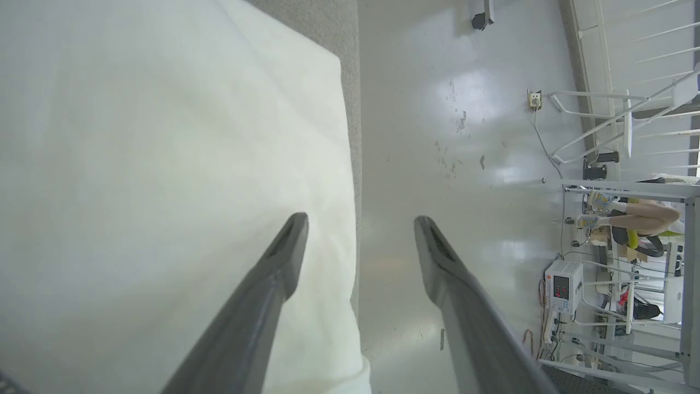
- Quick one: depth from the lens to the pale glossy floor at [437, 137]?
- Roughly 85.1 cm
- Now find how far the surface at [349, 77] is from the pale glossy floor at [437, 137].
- Roughly 73.6 cm
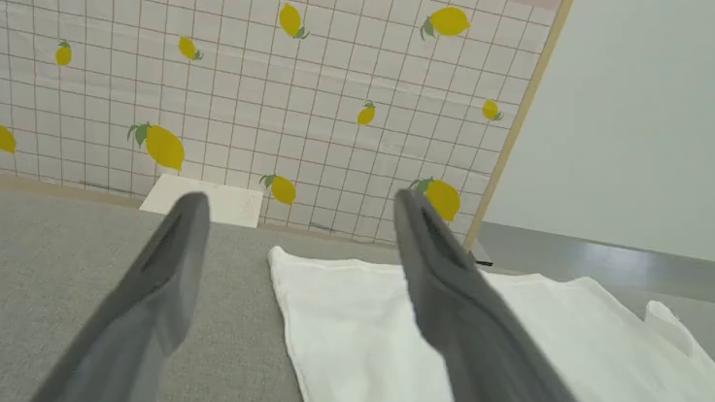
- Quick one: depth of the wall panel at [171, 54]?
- Roughly 85.8 cm
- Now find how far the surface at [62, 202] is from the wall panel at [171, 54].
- Roughly 49.4 cm
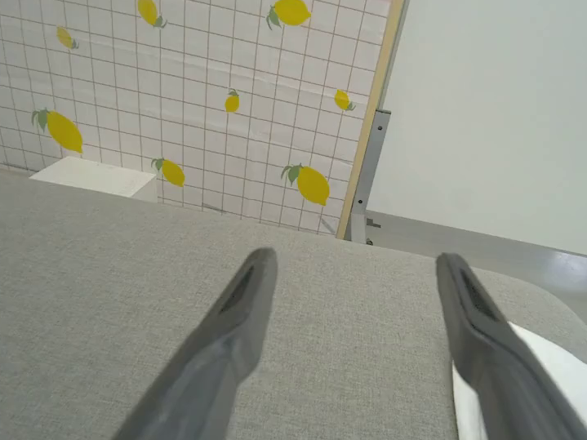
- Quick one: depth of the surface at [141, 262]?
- Roughly 37.5 cm
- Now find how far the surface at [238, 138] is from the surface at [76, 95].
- Roughly 37.7 cm
